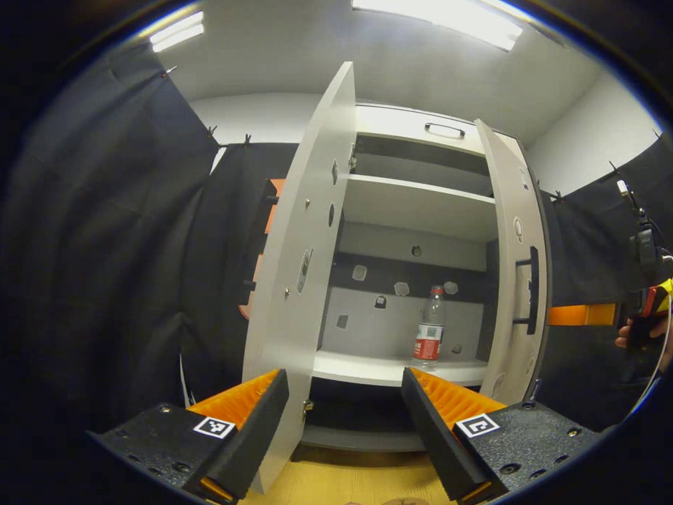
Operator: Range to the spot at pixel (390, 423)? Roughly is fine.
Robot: around 17 inches
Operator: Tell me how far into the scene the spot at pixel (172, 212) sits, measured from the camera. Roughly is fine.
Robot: around 28 inches
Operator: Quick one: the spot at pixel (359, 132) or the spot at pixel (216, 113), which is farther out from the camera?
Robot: the spot at pixel (216, 113)
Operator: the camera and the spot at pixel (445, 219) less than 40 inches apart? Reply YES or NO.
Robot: YES
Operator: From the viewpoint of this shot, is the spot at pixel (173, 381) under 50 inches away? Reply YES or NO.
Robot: YES
